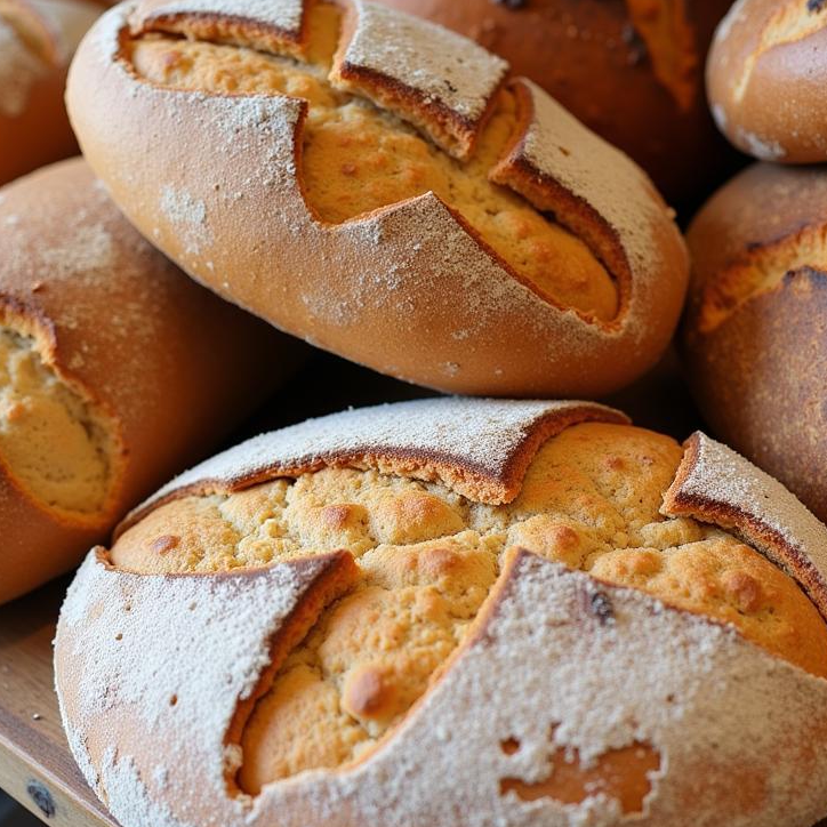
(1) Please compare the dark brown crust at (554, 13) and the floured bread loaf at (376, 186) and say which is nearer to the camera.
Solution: the floured bread loaf
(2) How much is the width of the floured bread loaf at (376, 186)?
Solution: approx. 12.3 cm
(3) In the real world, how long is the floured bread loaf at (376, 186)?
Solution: approx. 23.8 cm
